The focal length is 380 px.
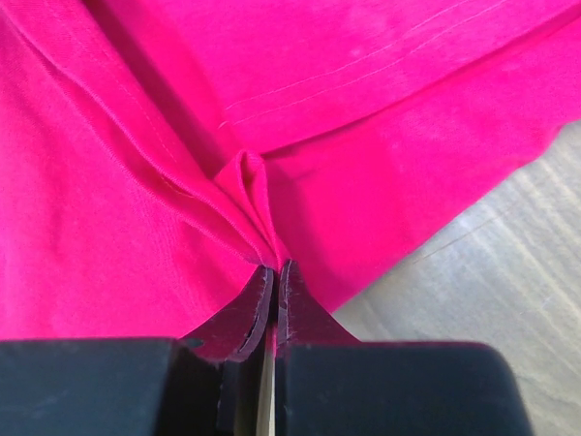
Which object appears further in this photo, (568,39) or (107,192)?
(107,192)

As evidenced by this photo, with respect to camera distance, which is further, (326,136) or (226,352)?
(326,136)

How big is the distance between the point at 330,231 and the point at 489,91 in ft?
0.276

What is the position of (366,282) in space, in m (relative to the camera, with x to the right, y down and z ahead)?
(0.034, 0.028, 0.168)

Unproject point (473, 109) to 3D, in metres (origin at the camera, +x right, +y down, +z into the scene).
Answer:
(0.072, -0.043, 0.150)

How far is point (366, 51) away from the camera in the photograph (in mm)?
154

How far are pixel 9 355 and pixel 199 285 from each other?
14.9 centimetres

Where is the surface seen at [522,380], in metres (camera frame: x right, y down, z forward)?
(0.108, 0.076, 0.175)

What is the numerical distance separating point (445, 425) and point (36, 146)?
205 millimetres

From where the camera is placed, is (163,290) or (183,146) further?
(163,290)

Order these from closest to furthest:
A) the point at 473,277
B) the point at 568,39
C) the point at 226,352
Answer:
the point at 226,352
the point at 568,39
the point at 473,277

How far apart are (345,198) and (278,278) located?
0.184 ft

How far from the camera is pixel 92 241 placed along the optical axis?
7.34 inches

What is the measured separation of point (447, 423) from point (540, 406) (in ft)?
0.636

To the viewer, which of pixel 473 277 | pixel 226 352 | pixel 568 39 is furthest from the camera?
pixel 473 277

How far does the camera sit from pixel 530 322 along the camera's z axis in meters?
0.170

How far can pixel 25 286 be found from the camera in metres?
0.189

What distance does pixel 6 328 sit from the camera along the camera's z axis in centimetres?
19.3

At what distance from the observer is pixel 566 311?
16.7 cm

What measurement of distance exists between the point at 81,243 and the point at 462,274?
0.181 metres

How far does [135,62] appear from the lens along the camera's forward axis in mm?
162

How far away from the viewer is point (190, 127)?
0.535ft

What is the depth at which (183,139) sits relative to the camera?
163 mm
